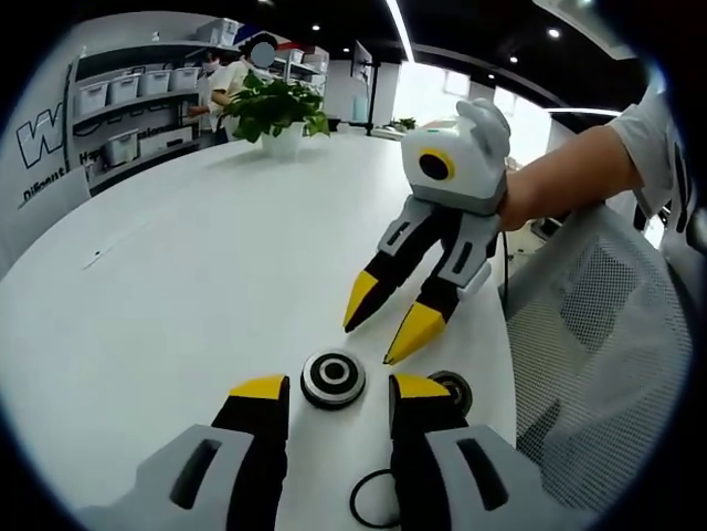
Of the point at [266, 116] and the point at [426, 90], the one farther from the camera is the point at [426, 90].
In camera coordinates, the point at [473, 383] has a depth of 0.161 meters.
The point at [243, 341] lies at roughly 0.173 meters from the camera.
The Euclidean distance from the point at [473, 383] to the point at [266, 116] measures 0.803 meters.
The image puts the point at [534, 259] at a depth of 0.237 meters.
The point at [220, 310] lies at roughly 0.194 meters from the camera.
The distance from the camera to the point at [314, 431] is 0.125 meters.
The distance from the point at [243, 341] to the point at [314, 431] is 0.093 meters.
